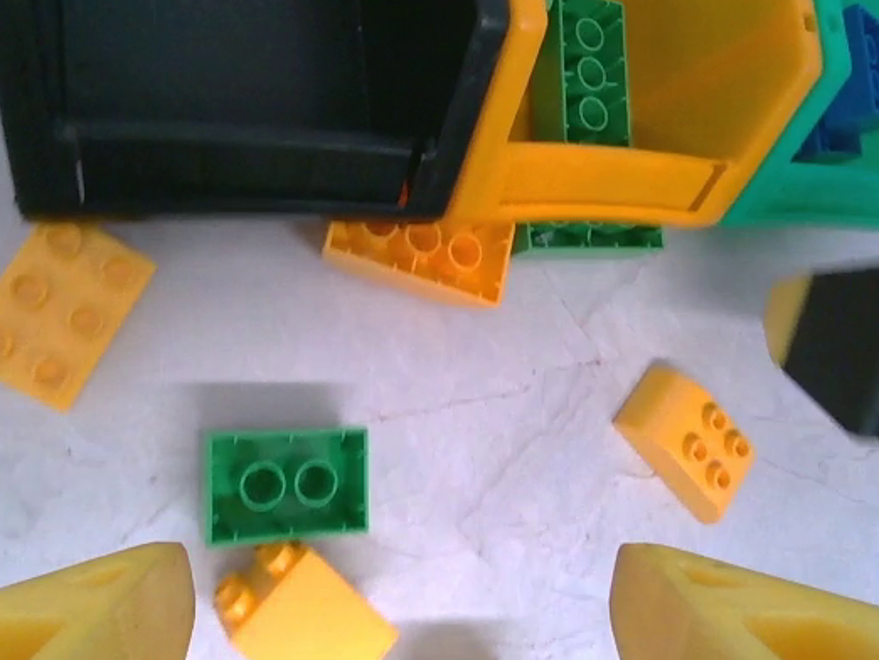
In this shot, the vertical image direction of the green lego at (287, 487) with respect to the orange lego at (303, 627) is up.
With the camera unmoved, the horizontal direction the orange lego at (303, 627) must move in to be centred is right.
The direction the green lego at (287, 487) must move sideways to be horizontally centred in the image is right.
